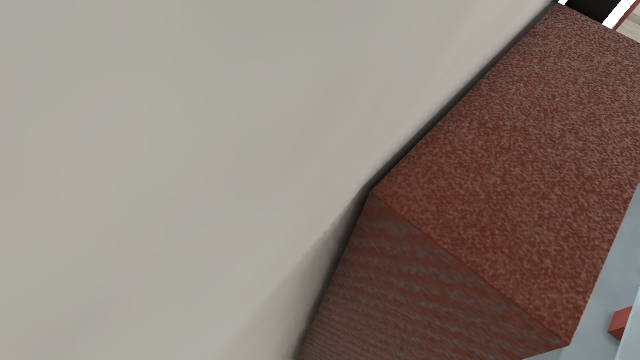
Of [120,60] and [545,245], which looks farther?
[545,245]

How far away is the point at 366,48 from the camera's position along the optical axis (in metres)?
0.194

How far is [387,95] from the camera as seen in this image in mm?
271

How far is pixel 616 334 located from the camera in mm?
2072

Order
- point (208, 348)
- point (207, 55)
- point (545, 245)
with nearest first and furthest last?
point (207, 55) → point (208, 348) → point (545, 245)

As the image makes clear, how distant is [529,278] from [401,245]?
12.4cm

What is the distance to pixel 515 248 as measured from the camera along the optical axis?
14.85 inches

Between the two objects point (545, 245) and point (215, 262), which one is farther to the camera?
point (545, 245)

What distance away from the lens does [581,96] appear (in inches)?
20.60

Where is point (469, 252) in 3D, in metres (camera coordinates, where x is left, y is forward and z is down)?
(-0.144, 0.368, 0.070)

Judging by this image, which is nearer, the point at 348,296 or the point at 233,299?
the point at 233,299

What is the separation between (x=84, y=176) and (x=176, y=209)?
48 millimetres

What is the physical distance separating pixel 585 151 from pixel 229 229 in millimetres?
458

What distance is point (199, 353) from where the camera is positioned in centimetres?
31.0

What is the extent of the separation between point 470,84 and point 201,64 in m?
0.509

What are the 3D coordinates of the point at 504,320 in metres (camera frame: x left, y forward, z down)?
(-0.179, 0.371, 0.136)

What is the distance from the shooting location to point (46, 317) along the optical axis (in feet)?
0.422

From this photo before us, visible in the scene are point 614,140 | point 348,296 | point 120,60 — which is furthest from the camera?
point 348,296

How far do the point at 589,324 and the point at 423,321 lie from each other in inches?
88.17

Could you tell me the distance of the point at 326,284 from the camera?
696 millimetres

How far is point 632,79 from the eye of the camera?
560 mm

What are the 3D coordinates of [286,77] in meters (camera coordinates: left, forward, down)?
(0.013, 0.152, -0.041)

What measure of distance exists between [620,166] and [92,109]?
0.552m
